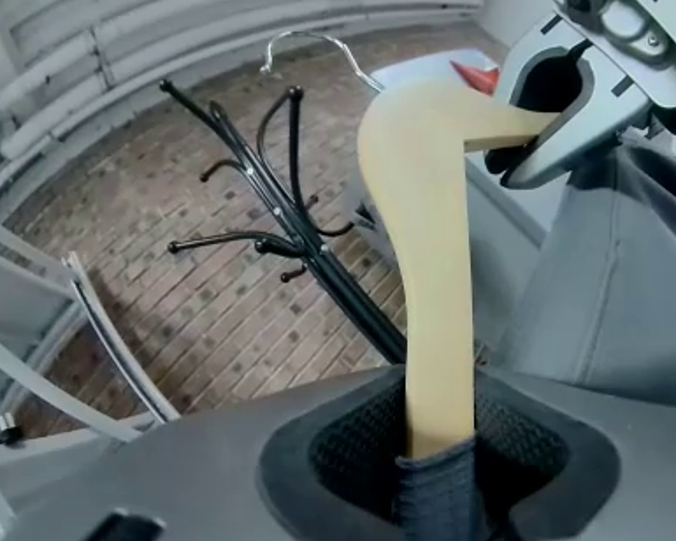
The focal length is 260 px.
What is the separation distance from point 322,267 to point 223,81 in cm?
132.2

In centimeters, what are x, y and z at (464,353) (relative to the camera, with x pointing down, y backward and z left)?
(3.0, -8.2, -4.1)

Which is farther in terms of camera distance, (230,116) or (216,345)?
(230,116)

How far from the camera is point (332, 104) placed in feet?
4.04

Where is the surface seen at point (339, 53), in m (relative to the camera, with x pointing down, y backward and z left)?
(-1.338, -1.384, 0.081)

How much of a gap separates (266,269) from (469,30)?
3.22 metres

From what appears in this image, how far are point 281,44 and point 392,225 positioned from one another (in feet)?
5.79

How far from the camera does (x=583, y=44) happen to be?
7.4 cm

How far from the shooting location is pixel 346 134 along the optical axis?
1.18 meters

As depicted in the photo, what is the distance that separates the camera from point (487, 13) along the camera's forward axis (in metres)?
1.90

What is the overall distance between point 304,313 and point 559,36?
912 mm

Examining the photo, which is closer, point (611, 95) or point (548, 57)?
point (611, 95)

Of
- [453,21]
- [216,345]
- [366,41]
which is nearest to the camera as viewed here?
[216,345]

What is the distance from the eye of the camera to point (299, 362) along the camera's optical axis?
2.852ft

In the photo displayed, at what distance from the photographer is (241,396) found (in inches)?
32.34

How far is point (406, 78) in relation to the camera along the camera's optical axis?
447mm

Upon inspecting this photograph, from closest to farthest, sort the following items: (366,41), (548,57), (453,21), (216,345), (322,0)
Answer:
(548,57)
(216,345)
(322,0)
(366,41)
(453,21)

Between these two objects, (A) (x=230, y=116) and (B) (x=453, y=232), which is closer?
(B) (x=453, y=232)

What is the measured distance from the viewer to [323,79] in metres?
1.28

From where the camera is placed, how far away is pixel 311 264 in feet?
1.46

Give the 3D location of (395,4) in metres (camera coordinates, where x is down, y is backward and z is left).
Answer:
(-1.953, -1.381, -0.262)

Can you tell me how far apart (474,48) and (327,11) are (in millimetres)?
1679

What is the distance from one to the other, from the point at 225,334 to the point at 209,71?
4.080 feet
